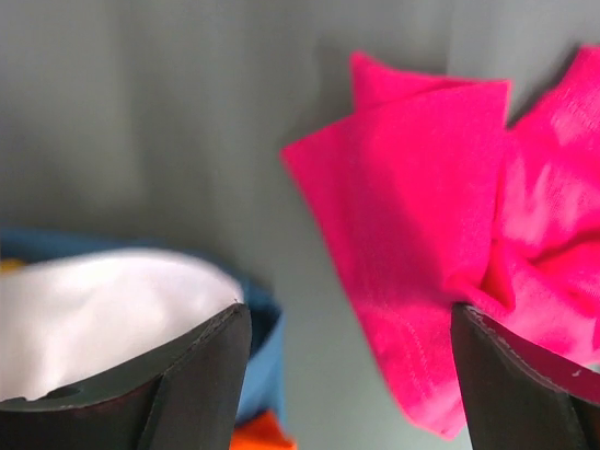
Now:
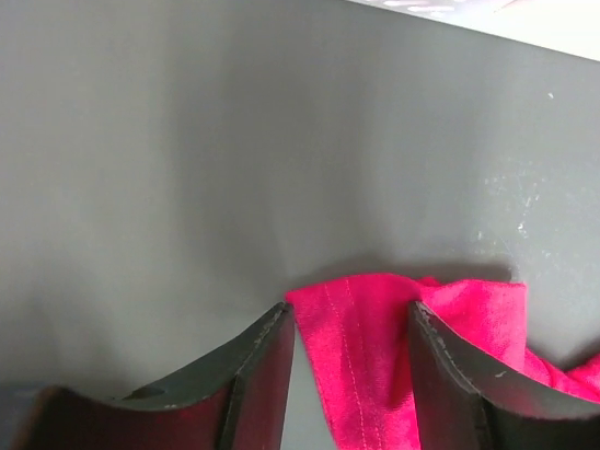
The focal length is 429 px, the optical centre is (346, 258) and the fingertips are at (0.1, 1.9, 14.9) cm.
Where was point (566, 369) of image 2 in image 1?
[514, 121]
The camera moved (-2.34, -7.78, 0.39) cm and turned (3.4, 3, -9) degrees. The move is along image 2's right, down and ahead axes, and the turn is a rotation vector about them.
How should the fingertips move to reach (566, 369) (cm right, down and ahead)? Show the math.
Match in image 1: (514, 121)
Lens distortion: small
With the camera's turn undone = (514, 121) rotated by (-3.4, -3, 9) degrees = (503, 176)
Parallax in y = 176 - 369 = -193 px
Pixels from centre = 176 - 258 = -82 px
Depth = (focal length * move down - pixels from centre * move ahead) / parallax = (429 * (-7.78) - (-82) * 0.39) / (-193) = (-3337.62 - (-31.98)) / (-193) = -3305.64 / (-193) = 17.1 cm
Right of the camera = (x - centre x) * depth / focal length = (566 - 346) * 17.1 / 429 = 8.8 cm
Down from the camera = (y - centre y) * depth / focal length = (369 - 258) * 17.1 / 429 = 4.4 cm
From the fingertips = (right, down, depth) - fingertips = (8.8, 4.4, 17.1) - (0.1, 1.9, 14.9) = (8.7, 2.5, 2.2) cm
Would closing now pinch that exact spot? no
